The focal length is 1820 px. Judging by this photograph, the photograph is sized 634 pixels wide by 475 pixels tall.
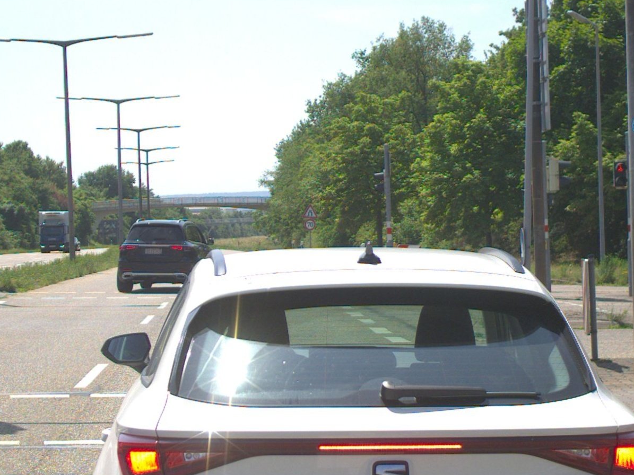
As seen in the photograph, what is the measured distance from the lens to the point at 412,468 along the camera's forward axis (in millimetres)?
4788

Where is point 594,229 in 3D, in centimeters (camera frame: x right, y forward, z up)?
(939, 6179, 27)

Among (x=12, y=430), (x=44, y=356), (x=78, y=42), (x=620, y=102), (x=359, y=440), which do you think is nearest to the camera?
(x=359, y=440)

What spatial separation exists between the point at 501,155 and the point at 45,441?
175 feet

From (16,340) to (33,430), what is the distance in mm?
11256

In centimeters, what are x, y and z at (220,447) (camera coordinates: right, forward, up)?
(-26, 480, -55)

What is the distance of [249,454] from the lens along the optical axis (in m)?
4.77

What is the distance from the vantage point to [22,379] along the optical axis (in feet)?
60.6

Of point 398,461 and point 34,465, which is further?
point 34,465

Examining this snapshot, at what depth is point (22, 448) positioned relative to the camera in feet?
41.2

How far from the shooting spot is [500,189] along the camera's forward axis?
209ft

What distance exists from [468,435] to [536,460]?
0.63 feet

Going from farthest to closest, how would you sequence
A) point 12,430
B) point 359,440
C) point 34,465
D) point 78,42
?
point 78,42
point 12,430
point 34,465
point 359,440

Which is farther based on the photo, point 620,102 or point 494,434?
point 620,102

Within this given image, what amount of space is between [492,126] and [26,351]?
43.4 m

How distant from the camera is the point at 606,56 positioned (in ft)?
200

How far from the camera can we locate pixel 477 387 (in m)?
4.96

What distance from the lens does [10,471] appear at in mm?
11347

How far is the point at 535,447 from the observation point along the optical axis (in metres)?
4.78

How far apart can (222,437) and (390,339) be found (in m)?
0.61

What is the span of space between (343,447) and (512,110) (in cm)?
6061

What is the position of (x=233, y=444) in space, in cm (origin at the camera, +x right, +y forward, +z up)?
(-22, 477, -54)
